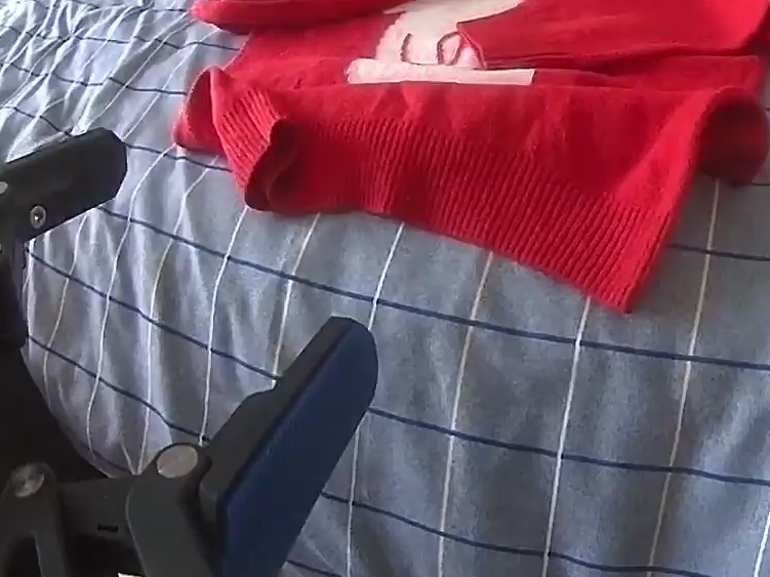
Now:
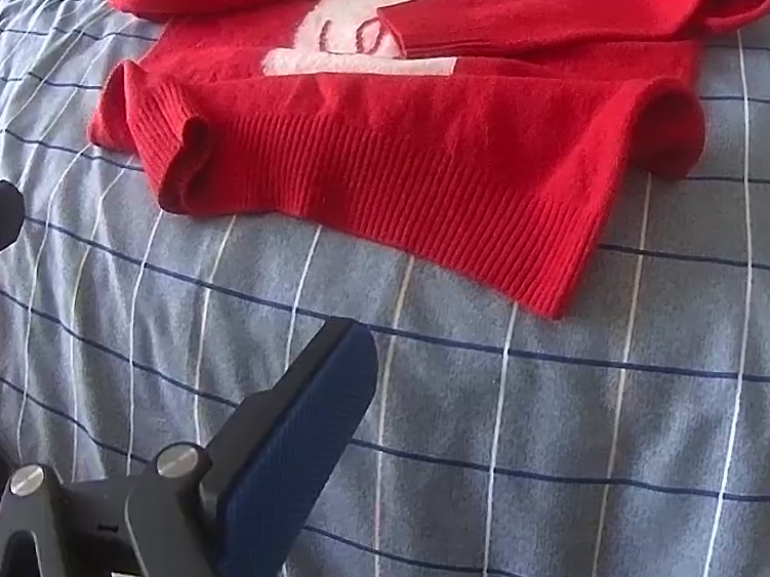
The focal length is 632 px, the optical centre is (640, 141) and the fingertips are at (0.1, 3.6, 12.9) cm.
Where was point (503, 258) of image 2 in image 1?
[578, 255]
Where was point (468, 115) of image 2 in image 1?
[546, 122]
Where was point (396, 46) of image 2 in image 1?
[476, 58]
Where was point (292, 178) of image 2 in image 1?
[377, 179]
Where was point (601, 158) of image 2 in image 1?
[672, 162]
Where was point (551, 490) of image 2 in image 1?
[616, 476]
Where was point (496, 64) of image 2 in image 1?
[572, 75]
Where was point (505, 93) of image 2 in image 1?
[582, 102]
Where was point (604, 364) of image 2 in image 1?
[671, 356]
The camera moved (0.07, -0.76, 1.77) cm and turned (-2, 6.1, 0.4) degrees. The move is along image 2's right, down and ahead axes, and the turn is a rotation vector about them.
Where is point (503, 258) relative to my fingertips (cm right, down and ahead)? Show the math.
In image 1: (578, 255)
Lens distortion: too large to triangulate
Estimated depth ≈ 25.9 cm
Right of the camera ≈ -5.8 cm
Down from the camera ≈ 4.9 cm
From the fingertips = (right, down, depth) - fingertips = (-5.8, 4.9, 25.9) - (0.1, 3.6, 12.9) = (-5.9, 1.3, 13.0) cm
Is that point where the fingertips would close? no
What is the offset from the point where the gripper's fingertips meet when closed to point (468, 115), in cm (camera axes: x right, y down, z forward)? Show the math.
In image 1: (546, 122)
Lens distortion: too large to triangulate
Estimated depth ≈ 28.2 cm
Right of the camera ≈ -7.9 cm
Down from the camera ≈ -1.2 cm
From the fingertips = (right, down, depth) - fingertips = (-7.9, -1.2, 28.2) - (0.1, 3.6, 12.9) = (-8.0, -4.8, 15.3) cm
Is that point where the fingertips would close? no
